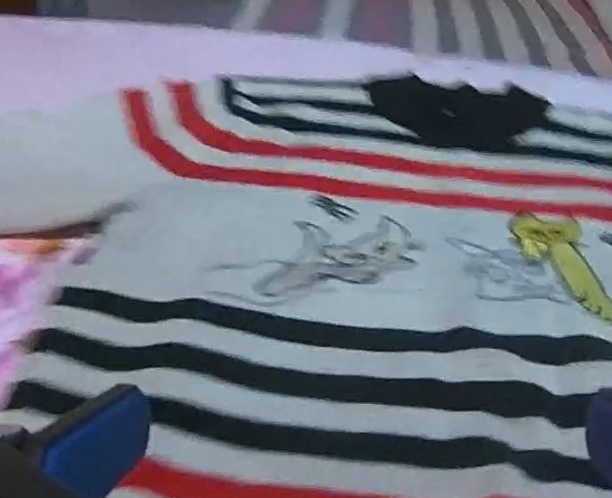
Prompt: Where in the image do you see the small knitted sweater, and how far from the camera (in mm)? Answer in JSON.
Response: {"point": [417, 305], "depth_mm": 354}

